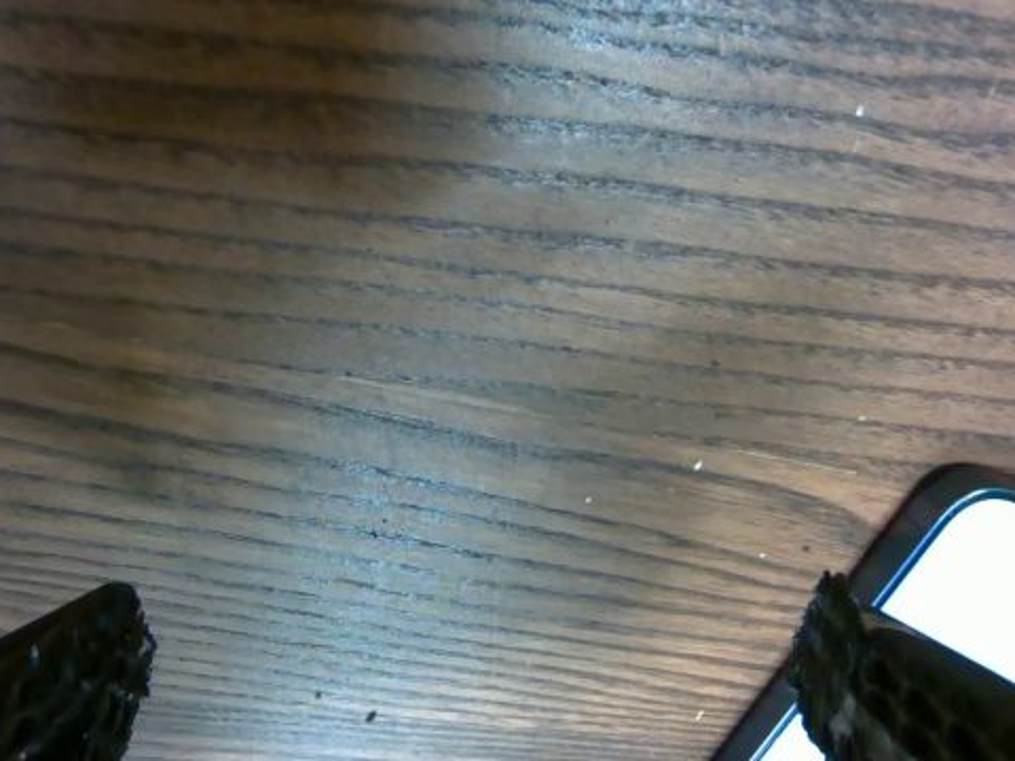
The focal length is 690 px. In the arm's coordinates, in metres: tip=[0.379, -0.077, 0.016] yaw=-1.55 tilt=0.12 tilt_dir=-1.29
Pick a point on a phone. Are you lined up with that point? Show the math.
Phone: at (1003, 567)
Where the gripper would land: (464, 525)
Gap right in the image ~ 0.098 m
Gap up in the image ~ -0.011 m
Image right, in the arm's axes = (cos(yaw), sin(yaw)) = (cos(-1.55), sin(-1.55)) = (0.021, -1.000)
Image up, in the arm's axes = (-sin(yaw), cos(yaw)) = (1.000, 0.021)
Move = gap right * image right + gap up * image up = 0.098 * (0.021, -1.000) + (-0.011) * (1.000, 0.021) = (-0.009, -0.098) m
Goal = tip + move = (0.379, -0.077) + (-0.009, -0.098) = (0.370, -0.175) m
Length of the move = sqrt((-0.009)**2 + (-0.098)**2) = 0.098 m
Lined up (within 0.02 m)? 0.098 >= 0.02, so no
